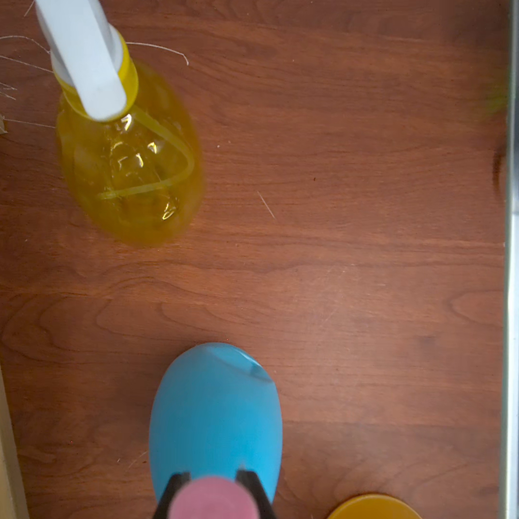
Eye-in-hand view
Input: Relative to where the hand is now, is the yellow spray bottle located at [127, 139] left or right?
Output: My answer: left.
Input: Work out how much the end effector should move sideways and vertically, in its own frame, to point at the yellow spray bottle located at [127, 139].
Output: It's 4.4cm left and 8.1cm up in the gripper's frame.
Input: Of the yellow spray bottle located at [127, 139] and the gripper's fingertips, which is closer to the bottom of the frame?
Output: The gripper's fingertips are nearer the bottom of the frame than the yellow spray bottle located at [127, 139].
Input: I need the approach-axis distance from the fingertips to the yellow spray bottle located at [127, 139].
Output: The yellow spray bottle located at [127, 139]: 11.6cm.
